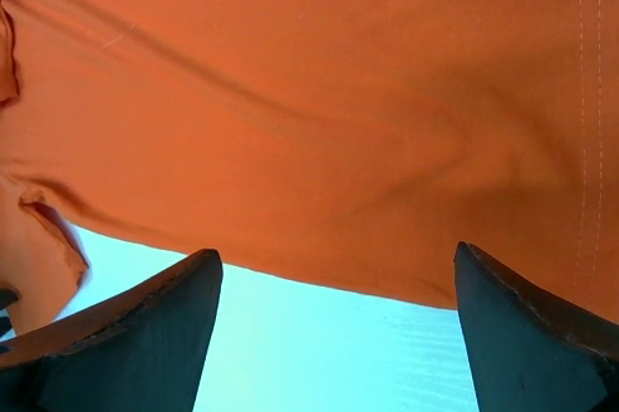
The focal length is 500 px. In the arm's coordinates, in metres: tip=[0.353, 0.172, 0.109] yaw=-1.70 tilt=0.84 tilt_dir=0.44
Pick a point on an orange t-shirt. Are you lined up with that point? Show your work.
Orange t-shirt: pixel (317, 83)
Where the gripper would land if lowered vertically: (438, 204)
Gap right in the image ≈ -0.060 m
Gap up in the image ≈ 0.054 m
Image right, in the arm's axes = (cos(yaw), sin(yaw)) = (cos(-1.70), sin(-1.70)) = (-0.129, -0.992)
Image up, in the arm's axes = (-sin(yaw), cos(yaw)) = (0.992, -0.129)
Move = gap right × image right + gap up × image up = -0.060 × (-0.129, -0.992) + 0.054 × (0.992, -0.129) = (0.061, 0.053) m
New position = tip + move = (0.353, 0.172) + (0.061, 0.053) = (0.414, 0.225) m
Distance to move = √(0.061² + 0.053²) = 0.081 m
Lined up (within 0.02 m)? 0.081 ≥ 0.02, so no
